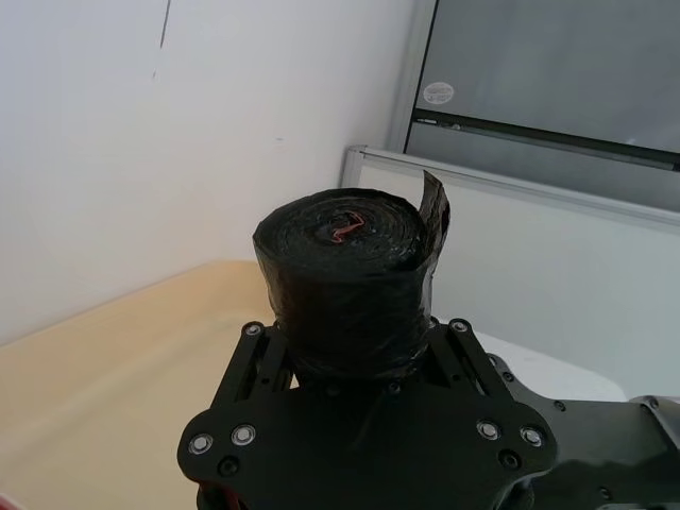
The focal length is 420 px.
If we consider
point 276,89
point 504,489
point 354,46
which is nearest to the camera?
point 504,489

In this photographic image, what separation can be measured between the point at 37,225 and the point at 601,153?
1.234 m

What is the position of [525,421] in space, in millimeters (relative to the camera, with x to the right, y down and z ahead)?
(55, 48, 121)

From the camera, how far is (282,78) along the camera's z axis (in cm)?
56.4

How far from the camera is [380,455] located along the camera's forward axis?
0.115 meters

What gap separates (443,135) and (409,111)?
124 millimetres

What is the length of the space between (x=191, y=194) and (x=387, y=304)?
0.399 metres

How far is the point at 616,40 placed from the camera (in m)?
1.021

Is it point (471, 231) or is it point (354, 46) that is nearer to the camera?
point (354, 46)

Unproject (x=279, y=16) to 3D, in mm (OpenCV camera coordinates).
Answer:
(-73, -295, 510)

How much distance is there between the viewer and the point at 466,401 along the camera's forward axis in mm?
129

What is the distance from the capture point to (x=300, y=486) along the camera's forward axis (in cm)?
10.8

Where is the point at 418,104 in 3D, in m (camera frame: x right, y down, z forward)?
(0.222, -0.427, 1.172)

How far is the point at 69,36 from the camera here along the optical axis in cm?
29.4

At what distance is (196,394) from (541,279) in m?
0.716

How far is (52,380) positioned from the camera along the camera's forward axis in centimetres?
34.1

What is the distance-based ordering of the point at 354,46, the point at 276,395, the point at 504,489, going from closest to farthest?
the point at 504,489
the point at 276,395
the point at 354,46

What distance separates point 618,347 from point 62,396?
3.169 feet

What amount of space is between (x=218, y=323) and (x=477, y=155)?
90.9 cm

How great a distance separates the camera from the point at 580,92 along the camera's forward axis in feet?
3.500

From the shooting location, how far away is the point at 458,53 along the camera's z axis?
3.662ft

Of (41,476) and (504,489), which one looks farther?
(41,476)

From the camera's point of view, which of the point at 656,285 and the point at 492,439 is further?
the point at 656,285
